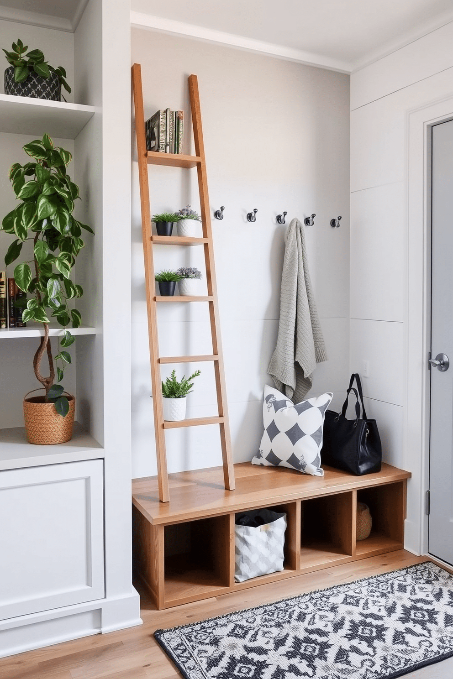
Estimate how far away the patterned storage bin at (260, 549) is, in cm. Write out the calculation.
Opposite edges: (260, 509), (260, 575)
Actual size ≈ 29.5 cm
Size in the image = 575 − 509 = 66 px
Focal length ≈ 580 px
Depth = focal length × actual size ÷ size in the image = 580 × 29.5 ÷ 66 = 259.2 cm
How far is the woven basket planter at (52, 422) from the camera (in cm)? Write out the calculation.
Opposite edges: (24, 418), (73, 418)
Actual size ≈ 19.1 cm
Size in the image = 73 − 24 = 49 px
Depth = focal length × actual size ÷ size in the image = 580 × 19.1 ÷ 49 = 226.1 cm
